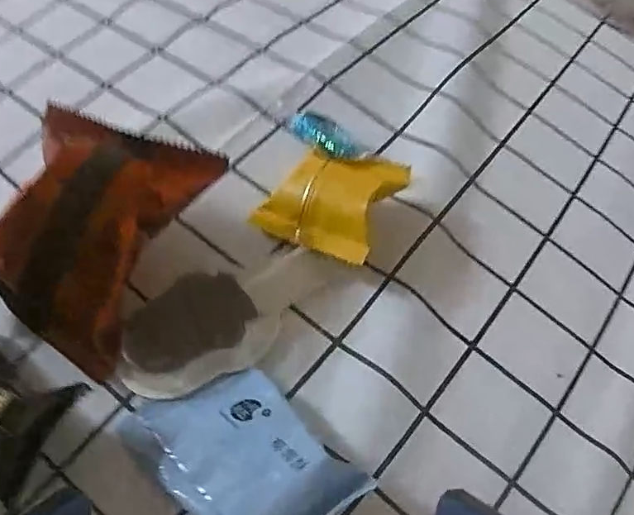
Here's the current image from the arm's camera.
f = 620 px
[request] Let me know whether pixel <108, 444> is farther from the camera than 10 centimeters.
(1) Yes
(2) No
[reply] 1
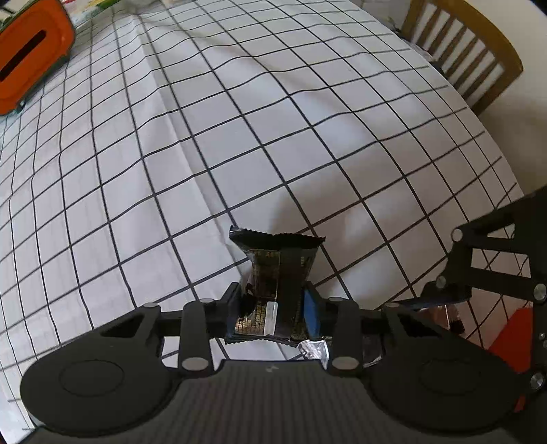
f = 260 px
[request] Let me know whether pixel <283, 280> is farther from the camera than 32 centimeters.
(1) No
(2) Yes
[reply] 1
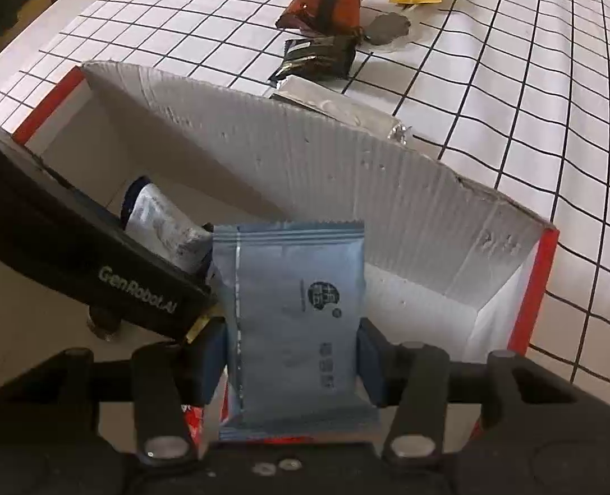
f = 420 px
[request] Let me know whether pixel <379, 285> is farther from the camera than 10 centimeters.
(1) No
(2) Yes
[reply] 2
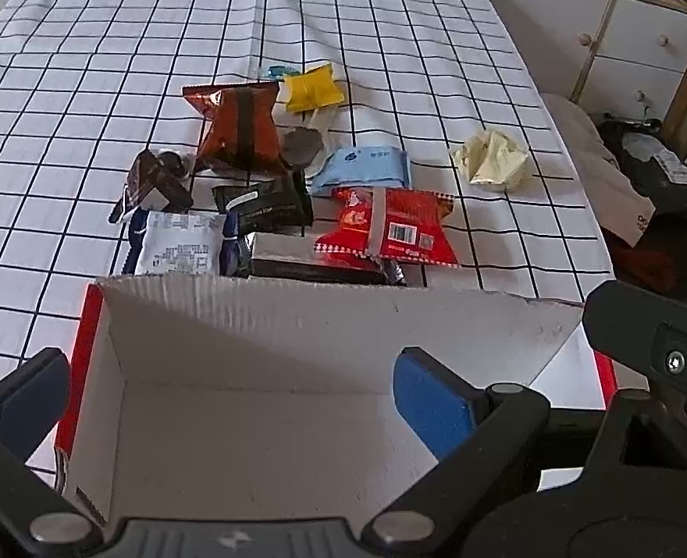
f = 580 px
[request] Let me know whether pixel <243, 26> is farther from the camera than 50 centimeters.
(1) No
(2) Yes
[reply] 2
